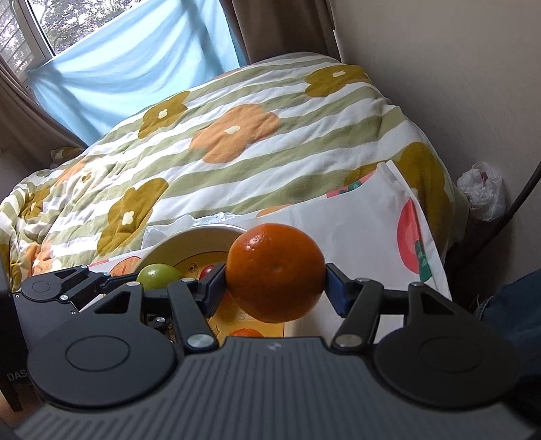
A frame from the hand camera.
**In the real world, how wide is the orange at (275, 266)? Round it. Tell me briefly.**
I'd estimate 5 centimetres.

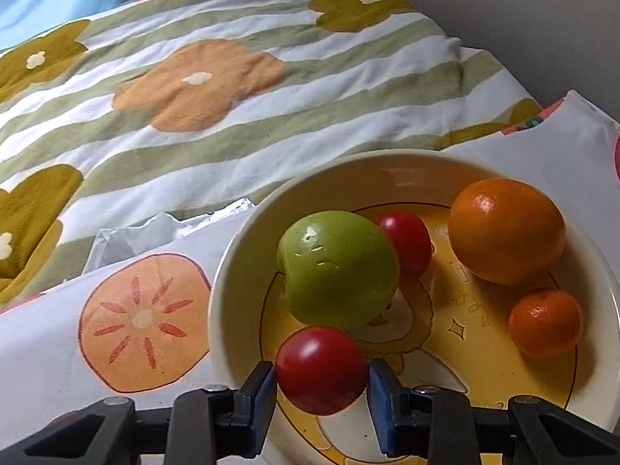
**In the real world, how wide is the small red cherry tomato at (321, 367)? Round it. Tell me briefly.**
I'd estimate 3 centimetres.

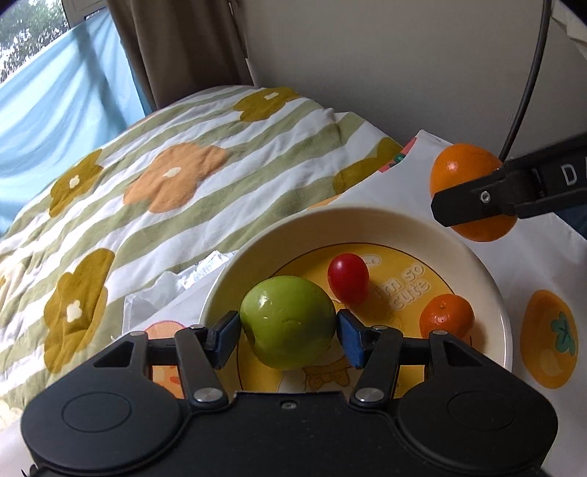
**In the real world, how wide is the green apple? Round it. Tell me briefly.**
I'd estimate 5 centimetres.

